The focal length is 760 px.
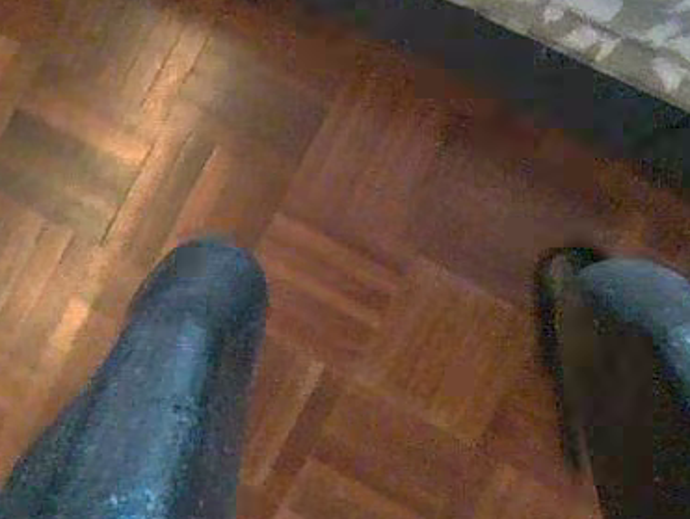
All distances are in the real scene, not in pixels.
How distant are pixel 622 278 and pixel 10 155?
0.688 m

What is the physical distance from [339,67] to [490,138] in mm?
148

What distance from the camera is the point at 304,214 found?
0.668 meters

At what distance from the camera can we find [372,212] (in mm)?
665

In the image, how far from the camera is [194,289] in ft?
0.279

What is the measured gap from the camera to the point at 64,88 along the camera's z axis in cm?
67.5

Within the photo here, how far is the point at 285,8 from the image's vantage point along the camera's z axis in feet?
2.174

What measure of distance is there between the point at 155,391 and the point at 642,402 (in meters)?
0.048

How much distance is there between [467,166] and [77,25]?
37.4 cm

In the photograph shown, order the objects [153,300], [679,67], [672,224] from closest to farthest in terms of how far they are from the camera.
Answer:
[153,300] < [679,67] < [672,224]

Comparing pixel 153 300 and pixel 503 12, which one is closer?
pixel 153 300

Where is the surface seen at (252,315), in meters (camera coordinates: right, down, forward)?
(-0.011, 0.007, 0.092)

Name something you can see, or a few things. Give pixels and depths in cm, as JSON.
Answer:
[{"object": "parquet floor", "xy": [41, 173], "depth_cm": 67.8}]

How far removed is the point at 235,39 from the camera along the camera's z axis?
2.190 ft

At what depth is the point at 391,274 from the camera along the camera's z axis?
66.7 centimetres

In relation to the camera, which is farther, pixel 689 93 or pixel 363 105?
pixel 363 105

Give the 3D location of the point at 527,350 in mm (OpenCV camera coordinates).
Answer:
(161, 81, 663)

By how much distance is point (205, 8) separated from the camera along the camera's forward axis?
66.7 cm
